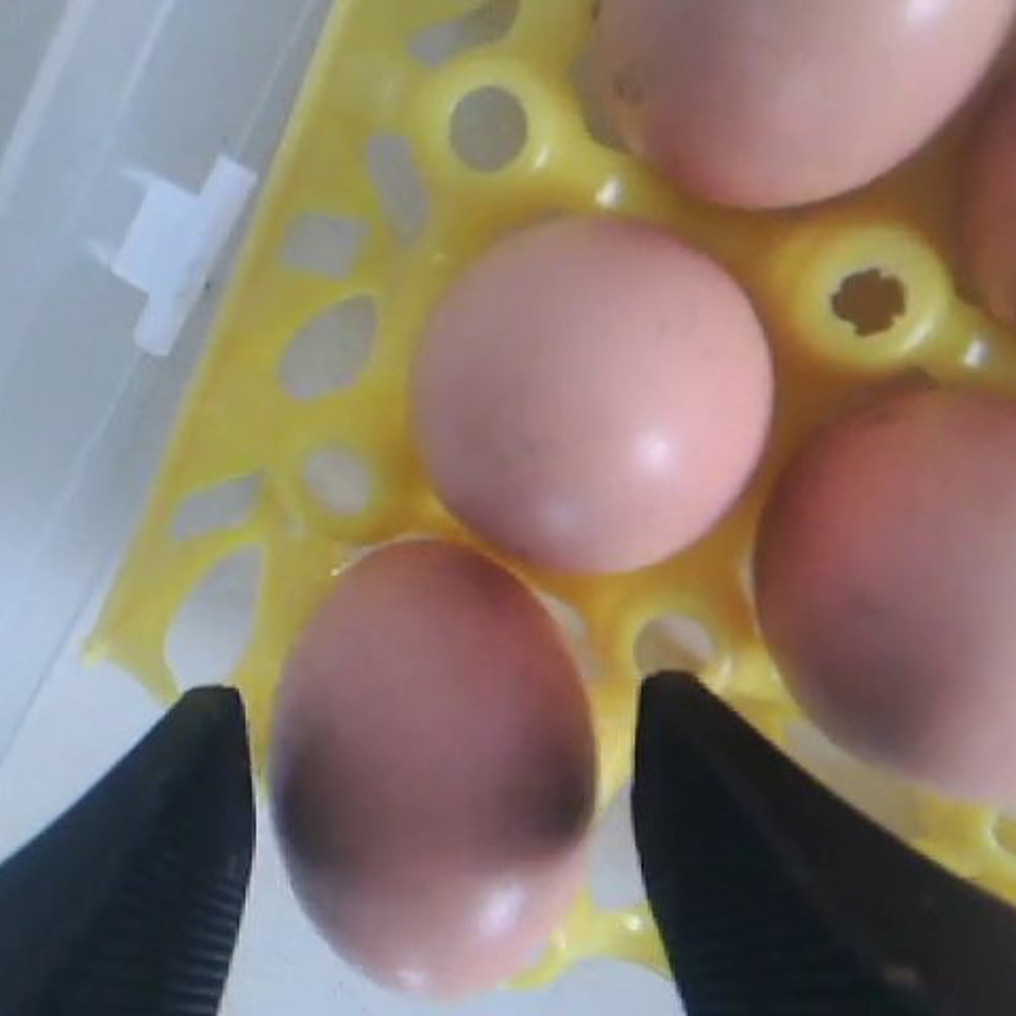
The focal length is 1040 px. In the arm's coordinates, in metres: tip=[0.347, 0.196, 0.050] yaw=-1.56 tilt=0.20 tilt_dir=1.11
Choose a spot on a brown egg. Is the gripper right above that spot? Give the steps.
Brown egg: at (432, 773)
Spot straight below the gripper: (440, 760)
Offset right in the picture: about 0.001 m
Offset up in the picture: about 0.006 m
Picture right, in the arm's axes = (cos(yaw), sin(yaw)) = (cos(-1.56), sin(-1.56)) = (0.011, -1.000)
Picture up, in the arm's axes = (-sin(yaw), cos(yaw)) = (1.000, 0.011)
Move = offset right * picture right + offset up * picture up = 0.001 * (0.011, -1.000) + 0.006 * (1.000, 0.011) = (0.006, -0.001) m
Target = tip + move = (0.347, 0.196) + (0.006, -0.001) = (0.353, 0.195) m
Length of the move = sqrt(0.006^2 + (-0.001)^2) = 0.006 m
Lined up (within 0.02 m)? 0.006 < 0.02, so yes
